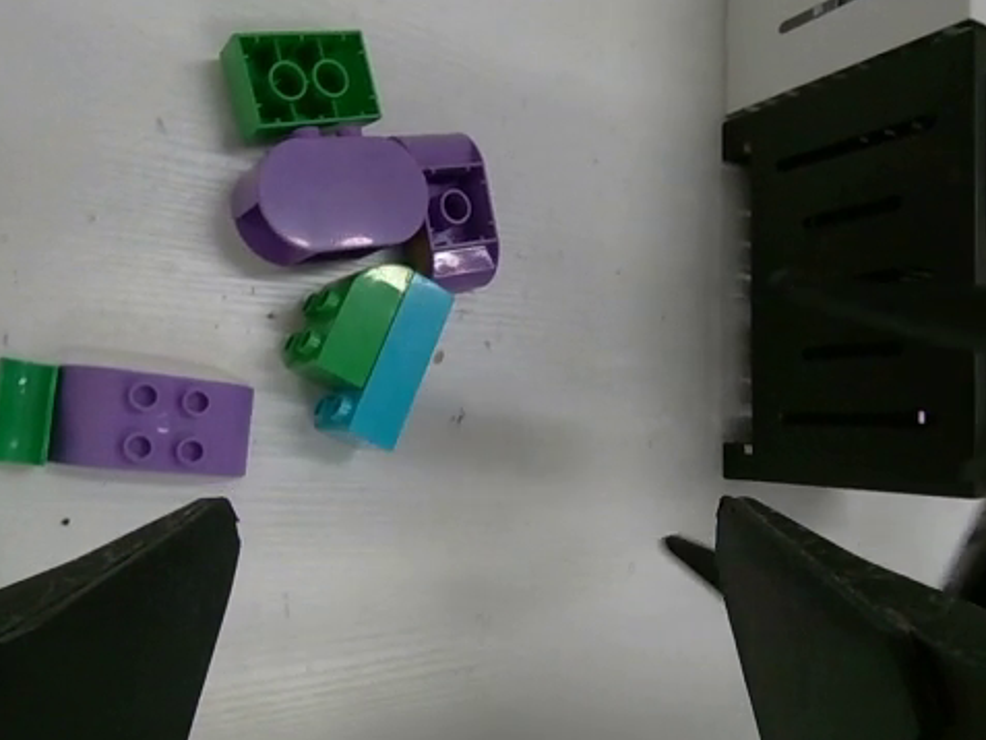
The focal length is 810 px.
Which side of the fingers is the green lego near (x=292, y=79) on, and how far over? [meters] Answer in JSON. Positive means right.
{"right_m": -0.066}
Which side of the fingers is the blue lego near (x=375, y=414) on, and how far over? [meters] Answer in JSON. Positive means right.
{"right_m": -0.038}
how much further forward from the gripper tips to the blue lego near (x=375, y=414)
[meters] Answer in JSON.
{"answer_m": 0.101}
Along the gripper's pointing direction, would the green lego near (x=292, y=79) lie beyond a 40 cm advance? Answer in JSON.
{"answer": false}
